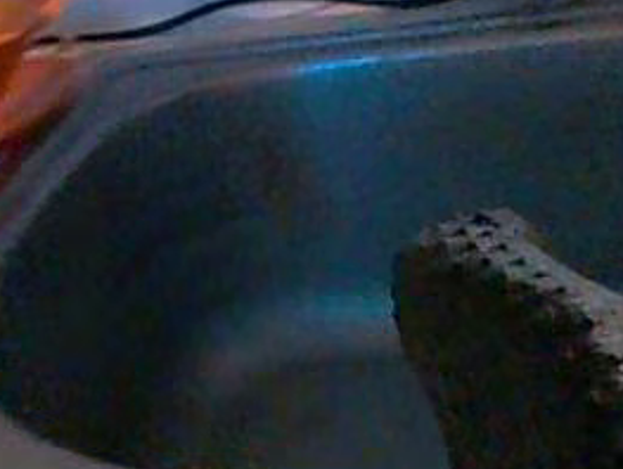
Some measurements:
Depth-wise, how much farther is the spot at x=297, y=330 than the spot at x=58, y=74? Report lengths in centimeters.
Answer: My estimate is 9.1 centimeters.
Depth-wise, how much farther is the spot at x=228, y=103 than the spot at x=619, y=389? Report lengths in centimeters.
Answer: My estimate is 43.5 centimeters.
